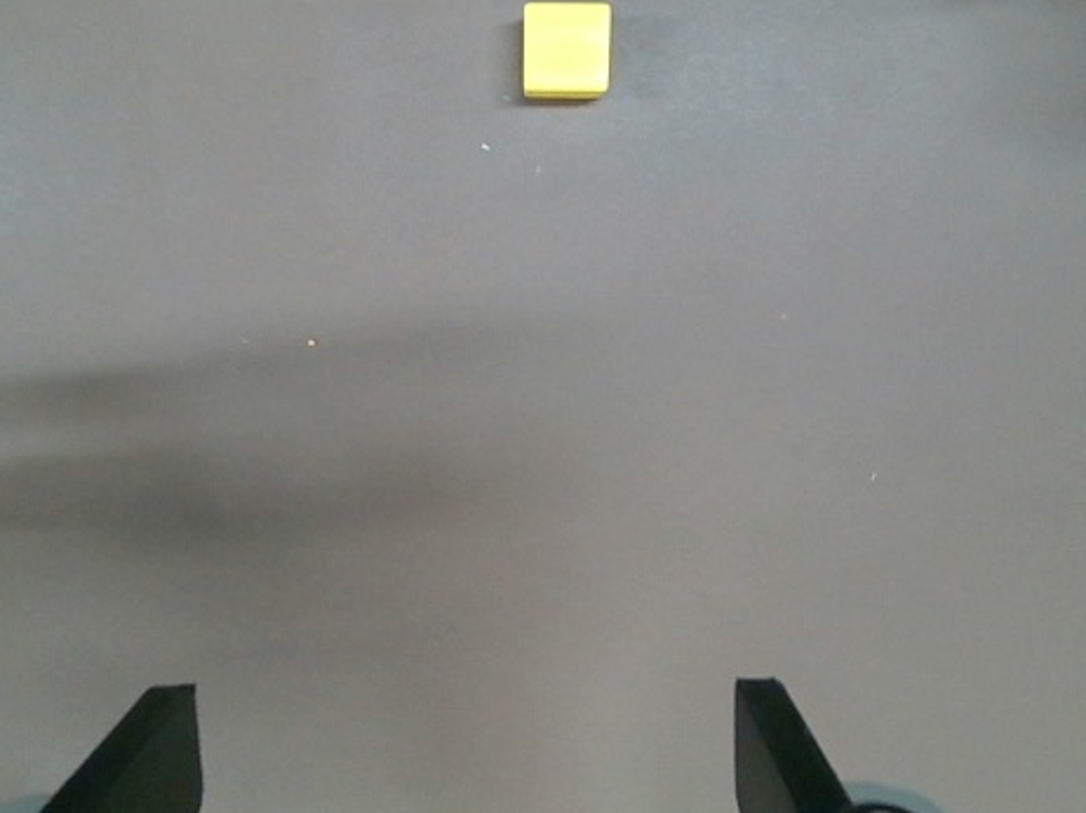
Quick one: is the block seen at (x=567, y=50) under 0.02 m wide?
no
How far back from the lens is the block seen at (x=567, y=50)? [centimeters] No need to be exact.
about 52 cm
